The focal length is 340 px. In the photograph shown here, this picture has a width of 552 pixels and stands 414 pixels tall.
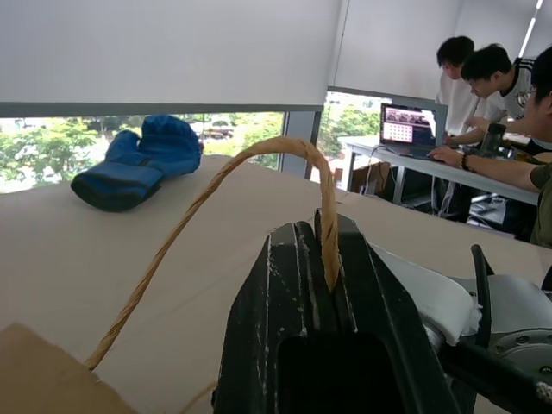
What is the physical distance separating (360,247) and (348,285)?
1.2 centimetres

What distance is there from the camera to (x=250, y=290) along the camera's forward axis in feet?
0.22

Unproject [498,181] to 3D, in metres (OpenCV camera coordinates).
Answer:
(0.776, -0.098, 1.210)

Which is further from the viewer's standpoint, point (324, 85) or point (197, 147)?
point (324, 85)

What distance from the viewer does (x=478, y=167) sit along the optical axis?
1287mm

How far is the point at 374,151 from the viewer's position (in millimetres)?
1536

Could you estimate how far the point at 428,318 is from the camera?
119 millimetres

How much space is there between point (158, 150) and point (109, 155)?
0.340ft

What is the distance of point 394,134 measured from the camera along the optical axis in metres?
1.58

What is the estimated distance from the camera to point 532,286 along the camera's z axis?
0.21m

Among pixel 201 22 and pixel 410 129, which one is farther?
pixel 410 129

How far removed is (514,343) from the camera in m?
0.18

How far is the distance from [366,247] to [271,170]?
0.75 meters

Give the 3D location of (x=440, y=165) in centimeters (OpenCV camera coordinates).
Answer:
(64.0, -17.4, 135.4)

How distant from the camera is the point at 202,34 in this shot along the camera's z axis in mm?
874

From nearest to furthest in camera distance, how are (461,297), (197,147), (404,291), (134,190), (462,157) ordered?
(404,291)
(461,297)
(134,190)
(197,147)
(462,157)

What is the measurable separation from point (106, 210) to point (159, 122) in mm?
222

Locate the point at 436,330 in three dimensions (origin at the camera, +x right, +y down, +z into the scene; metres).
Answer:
(0.056, 0.042, 0.121)

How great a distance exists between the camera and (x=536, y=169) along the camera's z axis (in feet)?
3.40

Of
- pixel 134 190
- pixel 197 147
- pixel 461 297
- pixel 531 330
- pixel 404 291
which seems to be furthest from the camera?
pixel 197 147

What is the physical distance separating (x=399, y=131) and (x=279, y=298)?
1.67m

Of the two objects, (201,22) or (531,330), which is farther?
(201,22)

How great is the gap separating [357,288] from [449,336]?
0.08 m
